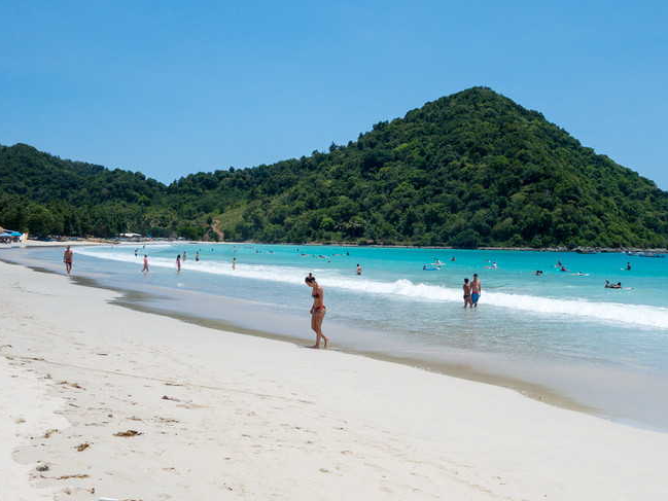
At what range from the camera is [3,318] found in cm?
1432

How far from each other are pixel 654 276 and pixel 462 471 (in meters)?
57.8

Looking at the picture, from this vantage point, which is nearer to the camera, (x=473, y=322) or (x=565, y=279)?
(x=473, y=322)

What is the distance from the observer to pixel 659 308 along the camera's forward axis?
2444 centimetres

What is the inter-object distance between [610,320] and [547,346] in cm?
731

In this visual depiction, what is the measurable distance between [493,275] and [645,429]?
1758 inches

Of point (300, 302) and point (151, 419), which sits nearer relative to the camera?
point (151, 419)

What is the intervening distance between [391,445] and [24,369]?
17.1 feet

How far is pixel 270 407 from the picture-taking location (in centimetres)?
751

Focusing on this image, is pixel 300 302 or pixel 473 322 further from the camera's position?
pixel 300 302

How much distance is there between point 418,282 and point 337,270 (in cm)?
1701

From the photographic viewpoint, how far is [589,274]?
55.7 m

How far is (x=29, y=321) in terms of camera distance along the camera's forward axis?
14243mm

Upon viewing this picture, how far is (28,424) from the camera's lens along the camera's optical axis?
5.73m

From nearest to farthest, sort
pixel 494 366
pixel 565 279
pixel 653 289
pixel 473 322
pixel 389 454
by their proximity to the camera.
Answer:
pixel 389 454 < pixel 494 366 < pixel 473 322 < pixel 653 289 < pixel 565 279

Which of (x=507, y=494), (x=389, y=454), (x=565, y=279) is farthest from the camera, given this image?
(x=565, y=279)

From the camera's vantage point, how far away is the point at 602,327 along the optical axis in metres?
18.5

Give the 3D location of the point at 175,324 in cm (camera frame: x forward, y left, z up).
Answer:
(1628, 424, -202)

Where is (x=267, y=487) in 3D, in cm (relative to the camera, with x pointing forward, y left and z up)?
(465, 52, -186)

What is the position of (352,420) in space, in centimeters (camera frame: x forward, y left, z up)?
(731, -24, -211)

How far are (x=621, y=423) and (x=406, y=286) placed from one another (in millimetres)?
26380

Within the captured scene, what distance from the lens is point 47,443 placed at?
17.1 feet

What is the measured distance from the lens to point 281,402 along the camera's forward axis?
25.9 feet
